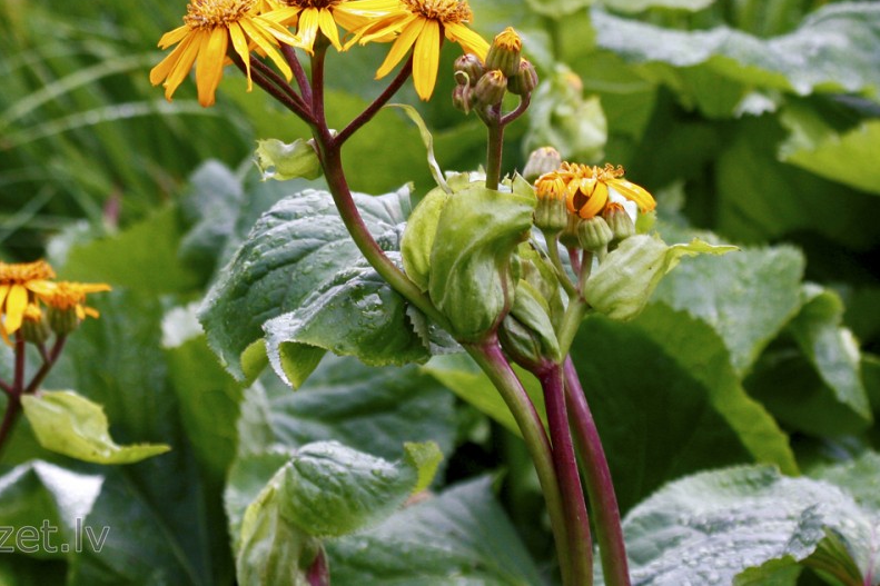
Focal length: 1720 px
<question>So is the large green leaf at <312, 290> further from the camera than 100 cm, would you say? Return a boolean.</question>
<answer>false</answer>
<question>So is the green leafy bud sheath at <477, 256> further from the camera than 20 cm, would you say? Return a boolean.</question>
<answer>true</answer>
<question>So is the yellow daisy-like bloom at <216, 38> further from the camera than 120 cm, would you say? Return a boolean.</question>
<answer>false</answer>
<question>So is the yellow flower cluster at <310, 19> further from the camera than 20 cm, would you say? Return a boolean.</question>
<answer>true</answer>
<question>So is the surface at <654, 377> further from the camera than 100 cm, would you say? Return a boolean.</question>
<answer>false</answer>
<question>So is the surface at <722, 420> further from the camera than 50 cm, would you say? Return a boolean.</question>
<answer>true</answer>
